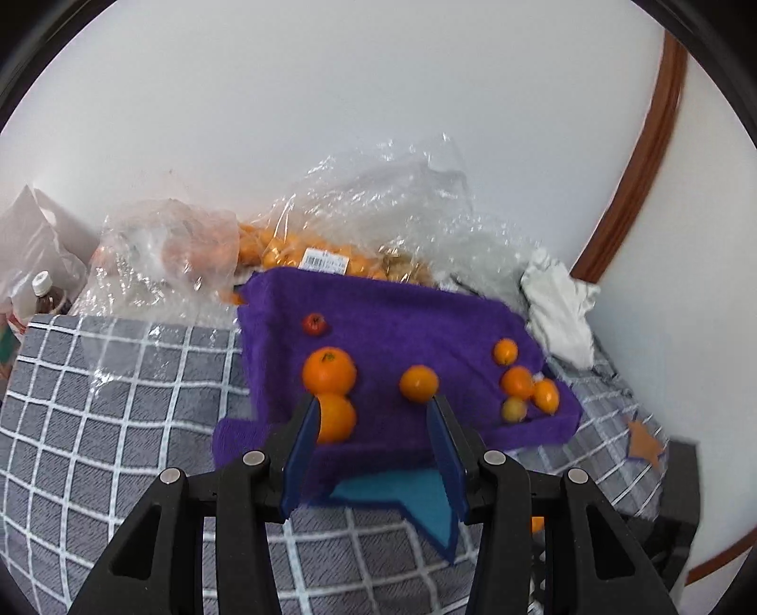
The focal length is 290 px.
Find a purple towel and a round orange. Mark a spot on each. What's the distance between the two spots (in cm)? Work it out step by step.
Purple towel: pixel (390, 327), depth ≈ 33.4 cm
Round orange: pixel (330, 370), depth ≈ 21.8 cm
Difference across the image ≈ 6.1 cm
Depth difference = 33.4 − 21.8 = 11.6 cm
Total distance = √(difference across the image² + depth difference²) = √(6.1² + 11.6²) = 13.1 cm
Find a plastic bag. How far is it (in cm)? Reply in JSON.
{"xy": [164, 261], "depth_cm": 23.0}
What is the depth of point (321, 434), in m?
0.18
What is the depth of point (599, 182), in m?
0.45
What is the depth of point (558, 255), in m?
0.58
